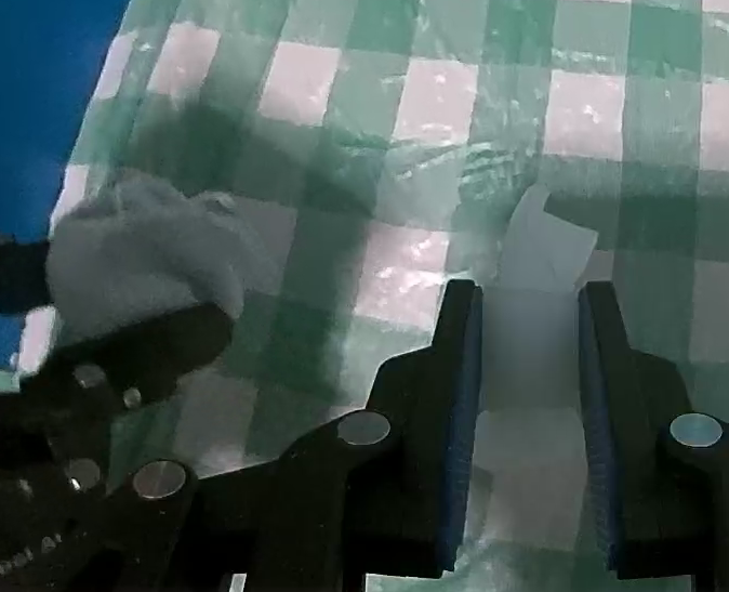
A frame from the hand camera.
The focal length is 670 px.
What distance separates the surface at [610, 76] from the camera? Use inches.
Roughly 9.0 in.
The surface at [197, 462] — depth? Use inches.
Roughly 9.8 in.
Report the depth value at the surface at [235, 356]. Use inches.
I'd estimate 10.0 in.
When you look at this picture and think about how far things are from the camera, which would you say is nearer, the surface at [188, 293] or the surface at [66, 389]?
That's the surface at [66, 389].
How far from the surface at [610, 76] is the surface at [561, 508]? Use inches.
Close to 6.2 in.
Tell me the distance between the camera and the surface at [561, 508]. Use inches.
The surface at [561, 508] sits about 8.0 in away.
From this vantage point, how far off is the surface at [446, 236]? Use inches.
9.5 in or so.
